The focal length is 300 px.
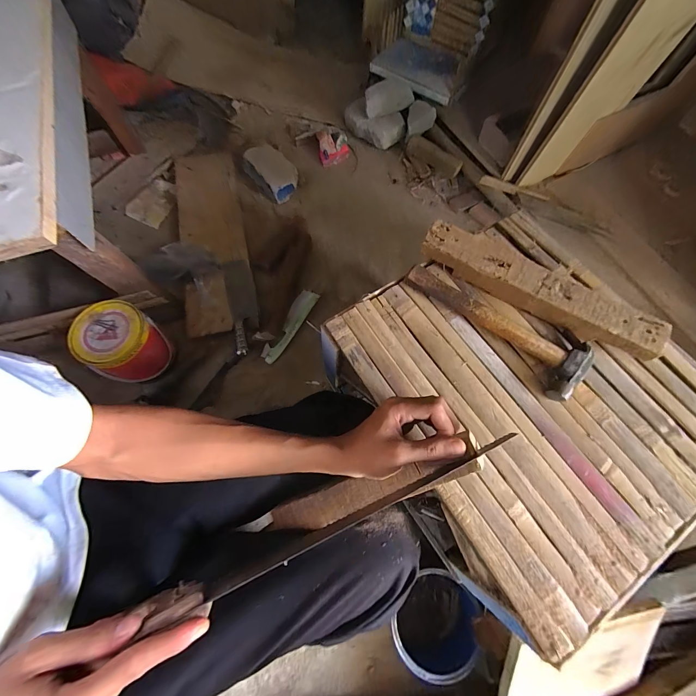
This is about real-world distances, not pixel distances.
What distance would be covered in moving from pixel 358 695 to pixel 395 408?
65.1cm

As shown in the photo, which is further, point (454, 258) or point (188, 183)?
point (188, 183)

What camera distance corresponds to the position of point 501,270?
390 mm

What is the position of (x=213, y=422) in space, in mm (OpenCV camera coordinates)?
(-137, 76, 308)

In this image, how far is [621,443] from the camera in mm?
354

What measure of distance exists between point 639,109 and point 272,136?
42.34 inches

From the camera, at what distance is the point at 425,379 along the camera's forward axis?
375mm

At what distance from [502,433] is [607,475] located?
0.393 feet

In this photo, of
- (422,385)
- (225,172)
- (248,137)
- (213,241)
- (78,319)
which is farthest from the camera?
(248,137)

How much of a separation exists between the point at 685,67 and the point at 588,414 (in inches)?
41.69

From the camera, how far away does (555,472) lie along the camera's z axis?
0.34 m

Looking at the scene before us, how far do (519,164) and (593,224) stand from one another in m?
0.26

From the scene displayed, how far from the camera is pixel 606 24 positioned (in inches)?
23.14

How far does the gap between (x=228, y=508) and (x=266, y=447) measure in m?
0.13

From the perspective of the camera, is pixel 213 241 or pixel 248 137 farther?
pixel 248 137

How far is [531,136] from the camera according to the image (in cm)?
79.3

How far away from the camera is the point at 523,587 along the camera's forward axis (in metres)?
0.30

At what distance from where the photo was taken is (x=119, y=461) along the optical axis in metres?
0.28

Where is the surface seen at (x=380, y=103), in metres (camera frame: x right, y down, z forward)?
(0.100, -0.753, 0.936)

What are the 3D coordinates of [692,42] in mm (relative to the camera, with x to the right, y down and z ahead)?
(820, -728, 724)

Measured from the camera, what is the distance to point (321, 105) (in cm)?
120.6

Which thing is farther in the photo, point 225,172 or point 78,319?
point 225,172

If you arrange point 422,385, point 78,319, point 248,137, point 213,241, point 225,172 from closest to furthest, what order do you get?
1. point 422,385
2. point 78,319
3. point 213,241
4. point 225,172
5. point 248,137
